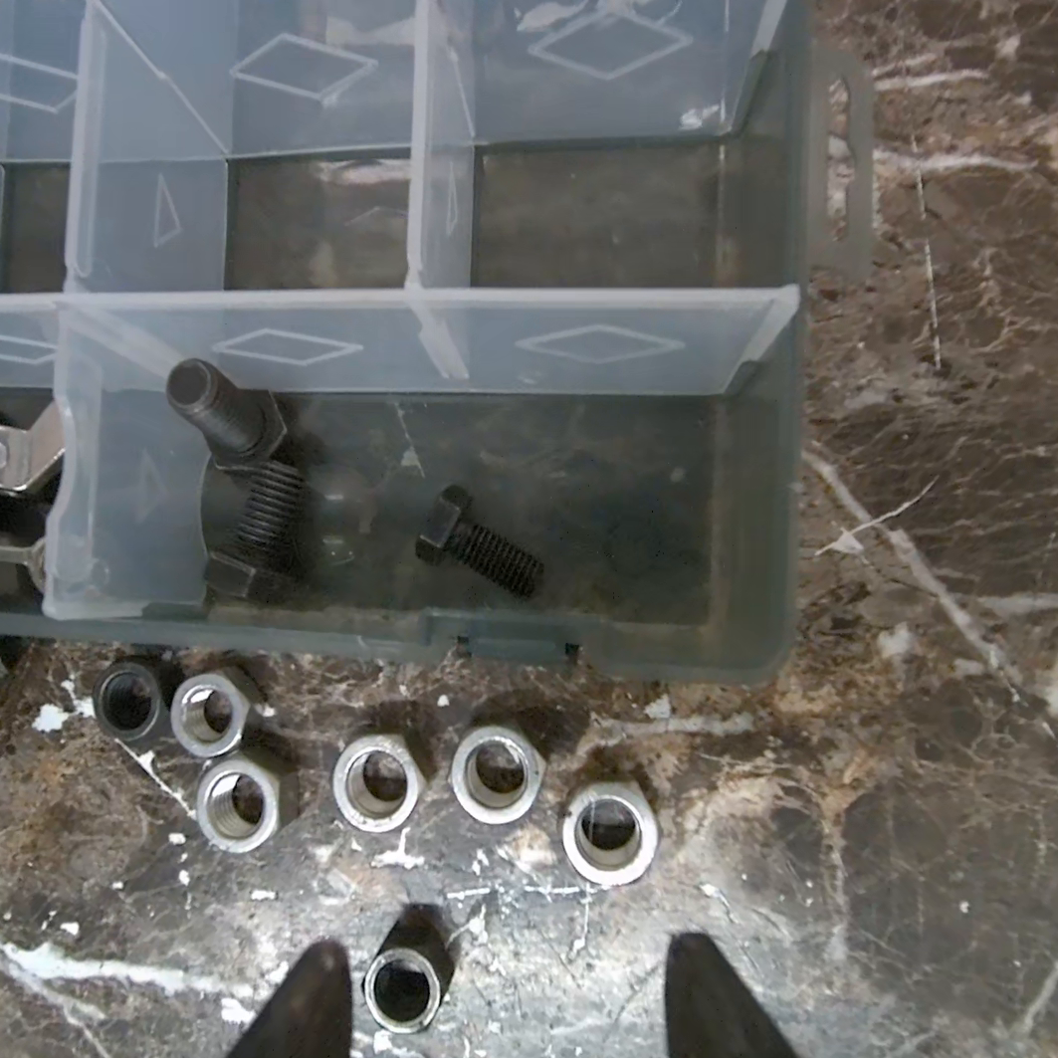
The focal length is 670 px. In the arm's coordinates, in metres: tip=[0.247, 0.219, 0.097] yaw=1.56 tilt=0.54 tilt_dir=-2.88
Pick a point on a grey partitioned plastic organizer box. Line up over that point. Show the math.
Grey partitioned plastic organizer box: pixel (143, 234)
Spot straight below the gripper: (555, 811)
Error right in the image ≈ -0.093 m
Error up in the image ≈ 0.134 m
Image right, in the arm's axes = (cos(yaw), sin(yaw)) = (cos(1.56), sin(1.56)) = (0.011, 1.000)
Image up, in the arm's axes = (-sin(yaw), cos(yaw)) = (-1.000, 0.011)
Move = error right * image right + error up * image up = -0.093 * (0.011, 1.000) + 0.134 * (-1.000, 0.011) = (-0.135, -0.092) m
New position = tip + move = (0.247, 0.219) + (-0.135, -0.092) = (0.112, 0.127) m
Length of the move = sqrt((-0.135)^2 + (-0.092)^2) = 0.163 m
Lined up before the move (within 0.02 m)? 0.163 >= 0.02, so no
